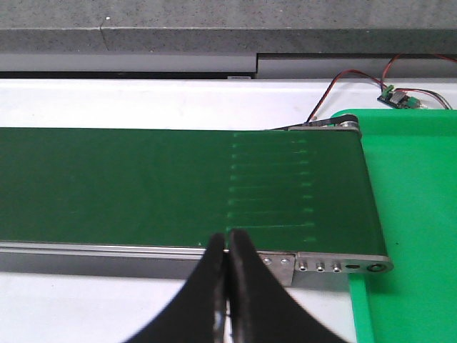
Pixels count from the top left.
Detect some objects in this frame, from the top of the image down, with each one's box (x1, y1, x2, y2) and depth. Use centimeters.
small green circuit board: [378, 85, 421, 109], 50.9 cm
green mat: [336, 109, 457, 343], 44.8 cm
dark green panel: [0, 128, 386, 254], 34.4 cm

